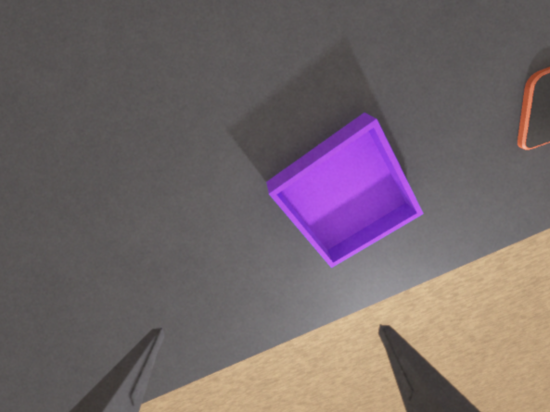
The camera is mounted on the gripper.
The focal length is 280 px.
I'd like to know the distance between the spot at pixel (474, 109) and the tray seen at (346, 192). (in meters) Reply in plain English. Around 0.132 meters.
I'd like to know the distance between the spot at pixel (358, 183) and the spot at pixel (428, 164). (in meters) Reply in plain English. Around 0.072 meters.
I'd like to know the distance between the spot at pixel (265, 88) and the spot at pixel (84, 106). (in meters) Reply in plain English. Around 0.140 meters.
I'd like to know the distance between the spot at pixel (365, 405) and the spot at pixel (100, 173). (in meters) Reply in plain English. Around 2.312 meters.
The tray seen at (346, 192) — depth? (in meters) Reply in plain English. That's 0.278 meters.
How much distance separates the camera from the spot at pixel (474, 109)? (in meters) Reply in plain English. Roughly 0.255 meters.
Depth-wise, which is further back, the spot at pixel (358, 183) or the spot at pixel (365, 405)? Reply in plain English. That's the spot at pixel (365, 405).
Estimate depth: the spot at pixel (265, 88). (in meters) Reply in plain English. Approximately 0.225 meters.
